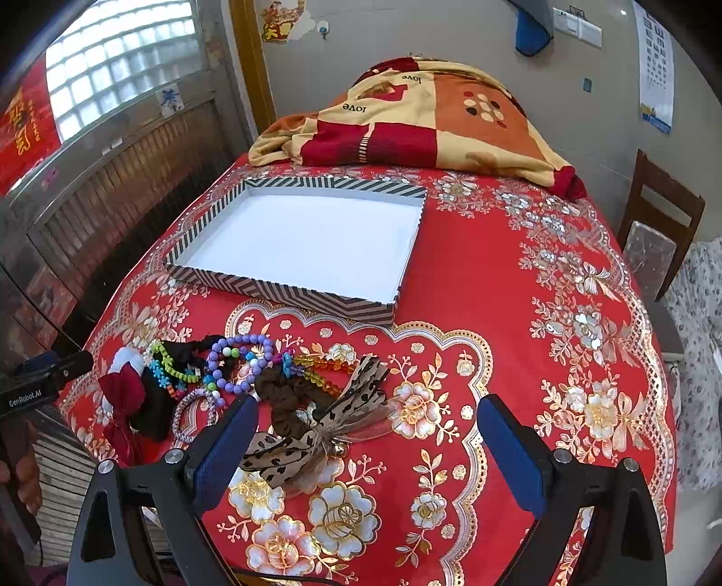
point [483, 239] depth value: 13 inches
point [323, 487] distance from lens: 7 inches
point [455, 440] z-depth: 8 inches
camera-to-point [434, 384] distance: 9 inches
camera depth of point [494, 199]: 16 inches
